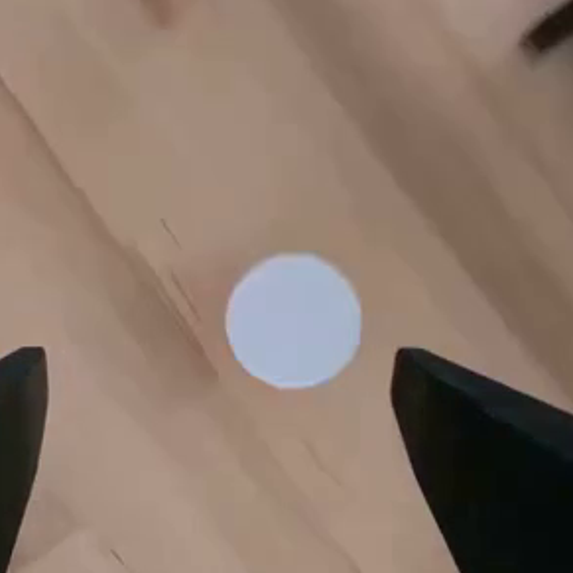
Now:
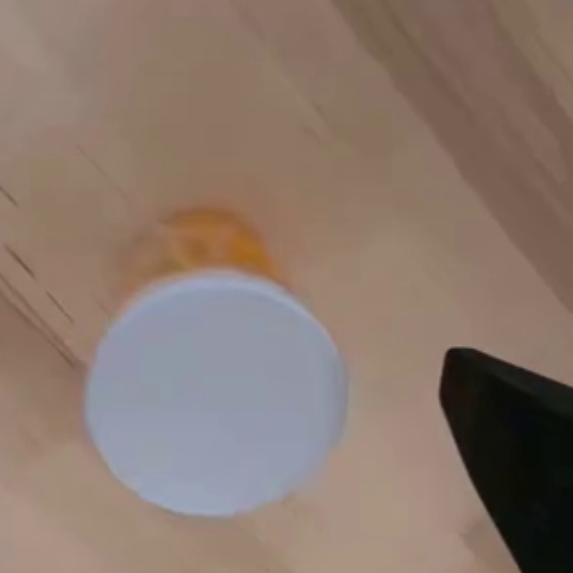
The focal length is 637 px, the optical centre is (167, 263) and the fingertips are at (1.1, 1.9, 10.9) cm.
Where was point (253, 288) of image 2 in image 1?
[315, 263]
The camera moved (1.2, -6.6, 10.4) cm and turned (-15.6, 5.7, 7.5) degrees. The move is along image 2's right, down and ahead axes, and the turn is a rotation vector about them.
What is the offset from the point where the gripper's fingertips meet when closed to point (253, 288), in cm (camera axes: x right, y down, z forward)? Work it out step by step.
Match in image 1: (315, 263)
Lens distortion: small
With the camera's turn undone = (315, 263) rotated by (15.6, -5.7, -7.5) degrees = (241, 71)
Parallax in y = 71 - 288 = -217 px
Pixels from centre = 71 - 263 = -192 px
Depth = (focal length * move down - pixels from centre * move ahead) / parallax = (637 * (-6.6) - (-192) * 10.4) / (-217) = (-4204.2 - (-1996.8)) / (-217) = -2207.4 / (-217) = 10.2 cm
Right of the camera = (x - centre x) * depth / focal length = (253 - 167) * 10.2 / 637 = 1.4 cm
Down from the camera = (y - centre y) * depth / focal length = (288 - 263) * 10.2 / 637 = 0.4 cm
From the fingertips = (right, down, depth) - fingertips = (1.4, 0.4, 10.2) - (1.1, 1.9, 10.9) = (0.3, -1.5, -0.7) cm
If I closed now, would that point be between the fingertips? maybe
